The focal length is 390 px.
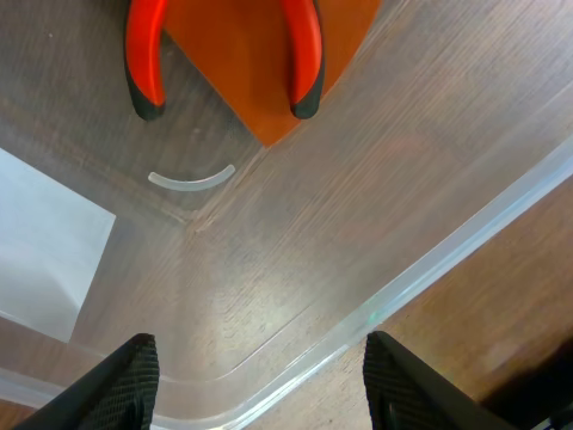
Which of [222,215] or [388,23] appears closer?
[388,23]

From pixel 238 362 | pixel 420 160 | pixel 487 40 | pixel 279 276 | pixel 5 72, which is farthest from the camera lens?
pixel 238 362

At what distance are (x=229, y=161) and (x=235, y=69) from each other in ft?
0.152

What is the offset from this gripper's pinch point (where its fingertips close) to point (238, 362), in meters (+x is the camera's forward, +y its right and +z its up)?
(0.153, -0.025, -0.061)

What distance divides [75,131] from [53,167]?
2.0cm

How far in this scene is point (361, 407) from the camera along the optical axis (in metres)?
0.299

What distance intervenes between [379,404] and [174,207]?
12.9 cm

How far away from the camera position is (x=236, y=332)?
23.3 cm

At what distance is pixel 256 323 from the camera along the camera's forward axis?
0.232 m

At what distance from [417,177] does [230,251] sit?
10.2cm

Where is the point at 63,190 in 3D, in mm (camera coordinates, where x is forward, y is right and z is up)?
(167, -99, 11)

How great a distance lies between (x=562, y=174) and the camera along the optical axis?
218 millimetres

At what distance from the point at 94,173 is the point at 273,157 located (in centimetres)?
8.0

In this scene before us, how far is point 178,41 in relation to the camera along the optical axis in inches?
5.27

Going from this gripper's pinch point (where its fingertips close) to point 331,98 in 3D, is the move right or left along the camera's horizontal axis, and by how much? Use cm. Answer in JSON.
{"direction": "right", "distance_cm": 2.6}

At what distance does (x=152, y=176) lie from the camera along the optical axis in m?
0.172

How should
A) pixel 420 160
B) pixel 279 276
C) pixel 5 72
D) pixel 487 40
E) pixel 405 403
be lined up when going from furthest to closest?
pixel 279 276, pixel 420 160, pixel 487 40, pixel 5 72, pixel 405 403

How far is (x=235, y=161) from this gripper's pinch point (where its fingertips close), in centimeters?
10.1

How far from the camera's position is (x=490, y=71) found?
0.178 m

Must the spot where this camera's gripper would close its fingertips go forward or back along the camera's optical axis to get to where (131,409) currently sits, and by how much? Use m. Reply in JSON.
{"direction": "back", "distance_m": 0.017}

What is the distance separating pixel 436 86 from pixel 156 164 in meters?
0.129

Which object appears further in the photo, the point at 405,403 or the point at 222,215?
the point at 222,215

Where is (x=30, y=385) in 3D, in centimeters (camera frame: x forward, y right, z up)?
(22.4, -15.5, -10.3)

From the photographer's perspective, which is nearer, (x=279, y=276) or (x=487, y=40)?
(x=487, y=40)

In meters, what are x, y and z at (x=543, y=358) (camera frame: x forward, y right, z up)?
(0.307, 0.198, -0.111)

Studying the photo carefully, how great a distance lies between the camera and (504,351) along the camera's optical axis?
295mm

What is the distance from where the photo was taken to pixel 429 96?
0.178m
